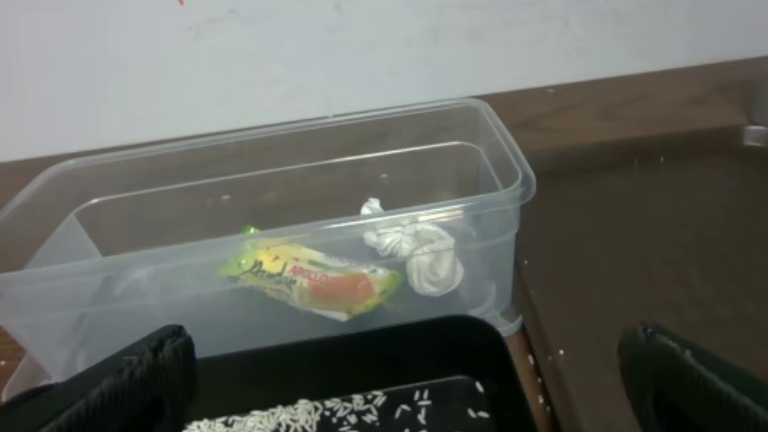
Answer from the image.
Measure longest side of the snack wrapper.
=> 89mm
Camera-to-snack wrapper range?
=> 264mm
